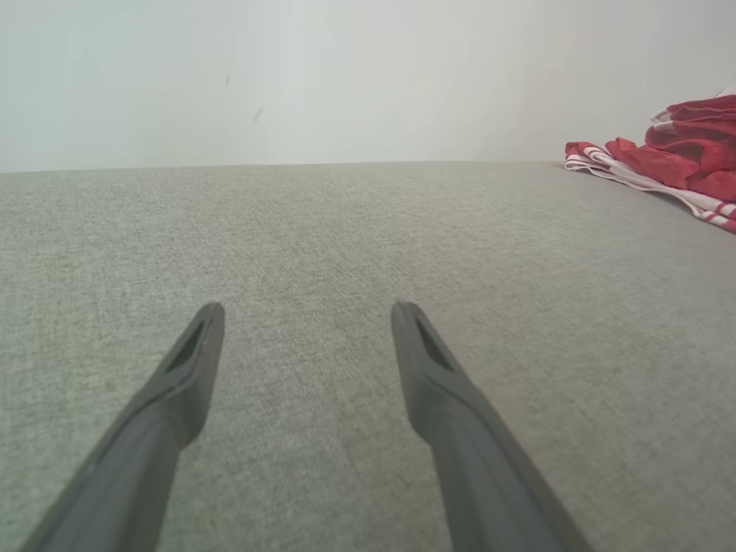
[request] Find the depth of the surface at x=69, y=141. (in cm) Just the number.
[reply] 36.0
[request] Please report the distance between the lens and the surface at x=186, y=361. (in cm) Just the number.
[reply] 7.9
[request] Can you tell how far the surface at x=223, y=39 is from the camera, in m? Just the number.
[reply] 0.400
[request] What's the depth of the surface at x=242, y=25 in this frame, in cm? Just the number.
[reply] 40.4
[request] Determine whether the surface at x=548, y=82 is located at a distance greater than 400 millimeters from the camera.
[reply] Yes.
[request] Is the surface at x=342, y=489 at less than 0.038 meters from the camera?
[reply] No.
